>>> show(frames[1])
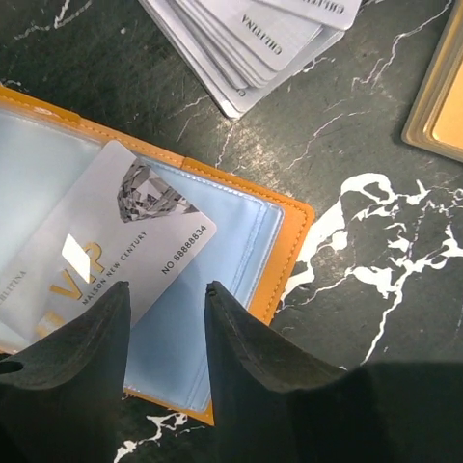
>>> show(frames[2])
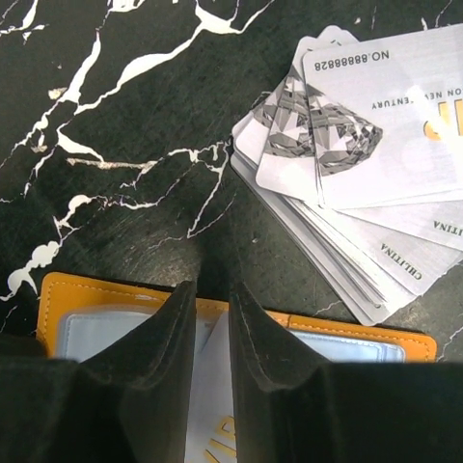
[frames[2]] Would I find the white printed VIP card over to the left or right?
right
